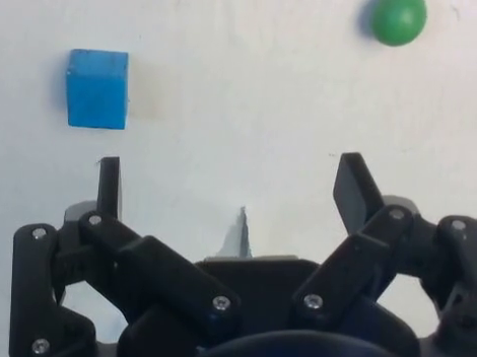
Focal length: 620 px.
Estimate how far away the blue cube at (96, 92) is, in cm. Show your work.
Physical size ≈ 6.6 cm
Endpoints: (96, 51), (96, 127)
Size in pixels = 127 - 51 = 76 px
Depth = focal length · physical size / size in pixels = 620 · 6.6 / 76 = 53.8 cm
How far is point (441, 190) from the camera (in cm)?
63.2
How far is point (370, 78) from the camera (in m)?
0.556
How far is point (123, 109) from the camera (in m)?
0.520
